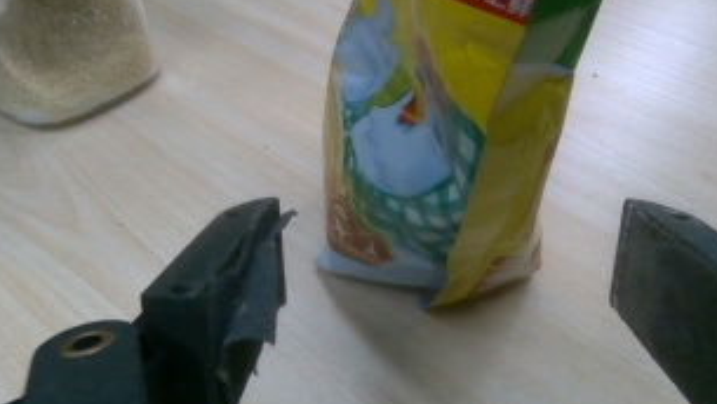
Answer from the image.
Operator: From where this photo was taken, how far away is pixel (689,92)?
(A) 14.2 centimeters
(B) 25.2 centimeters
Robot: B
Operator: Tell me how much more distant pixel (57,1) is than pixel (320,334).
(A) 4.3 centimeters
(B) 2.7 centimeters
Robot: A
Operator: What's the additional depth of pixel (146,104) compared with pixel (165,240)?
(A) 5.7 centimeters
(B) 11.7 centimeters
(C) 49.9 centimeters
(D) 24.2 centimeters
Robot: A
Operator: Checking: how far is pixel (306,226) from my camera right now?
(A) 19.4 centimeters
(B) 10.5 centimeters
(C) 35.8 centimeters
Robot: A
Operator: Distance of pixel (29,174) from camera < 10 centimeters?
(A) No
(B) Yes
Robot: A
